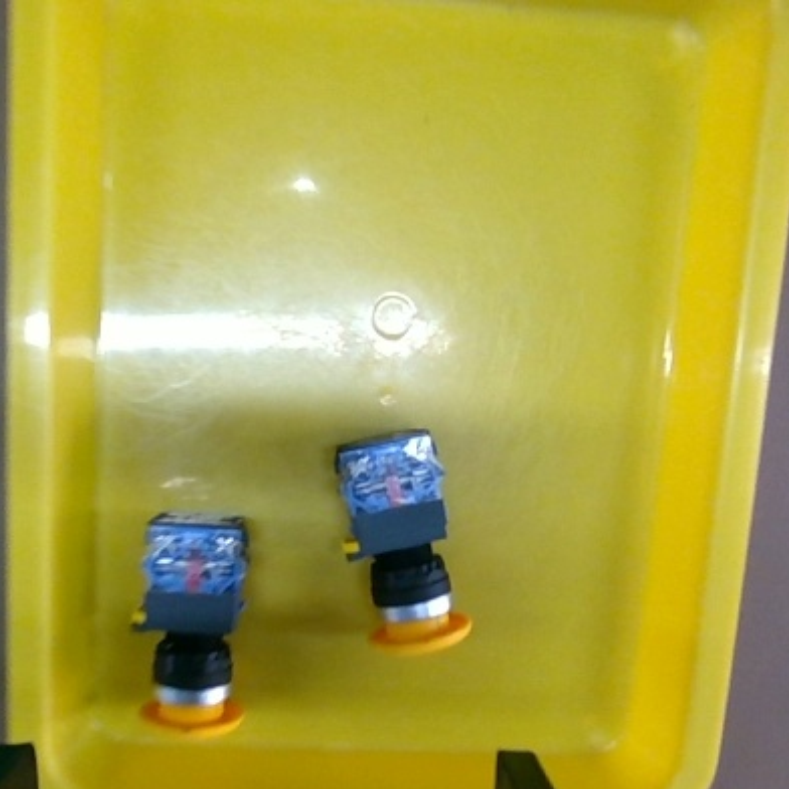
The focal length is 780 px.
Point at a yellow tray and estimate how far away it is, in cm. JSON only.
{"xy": [554, 180], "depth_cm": 28.9}
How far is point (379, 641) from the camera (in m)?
0.29
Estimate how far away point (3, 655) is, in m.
0.30
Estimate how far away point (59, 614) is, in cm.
28.3
